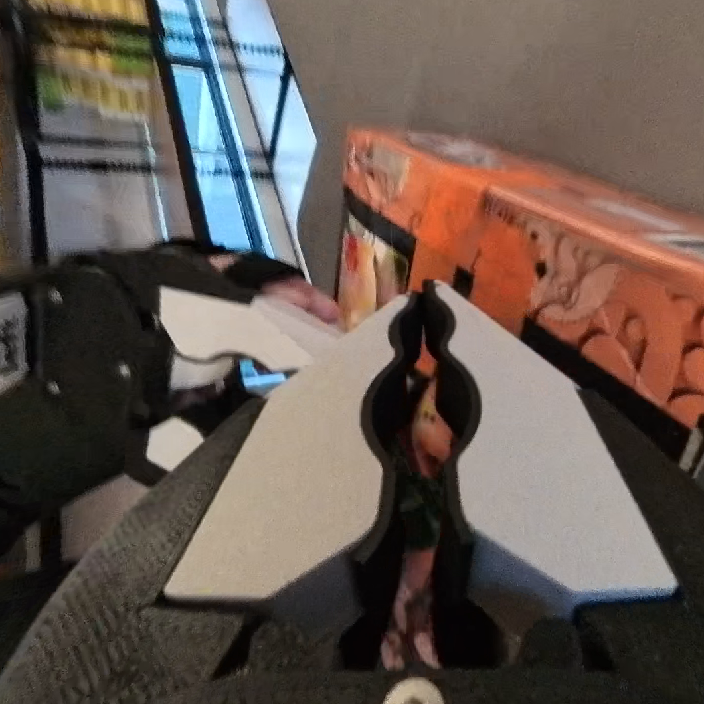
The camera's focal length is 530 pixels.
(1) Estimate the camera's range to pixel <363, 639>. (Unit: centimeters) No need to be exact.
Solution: about 23cm
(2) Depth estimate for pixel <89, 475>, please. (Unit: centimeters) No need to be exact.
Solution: about 40cm
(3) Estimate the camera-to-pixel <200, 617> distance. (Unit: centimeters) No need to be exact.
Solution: about 7cm
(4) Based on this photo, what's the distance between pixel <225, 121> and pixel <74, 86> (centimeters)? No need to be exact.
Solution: about 74cm
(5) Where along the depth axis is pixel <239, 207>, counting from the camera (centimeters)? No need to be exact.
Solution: about 287cm
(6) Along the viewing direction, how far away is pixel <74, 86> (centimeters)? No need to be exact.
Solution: about 257cm
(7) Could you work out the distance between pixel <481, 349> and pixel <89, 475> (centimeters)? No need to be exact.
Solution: about 36cm
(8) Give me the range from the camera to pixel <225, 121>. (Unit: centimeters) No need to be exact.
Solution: about 308cm
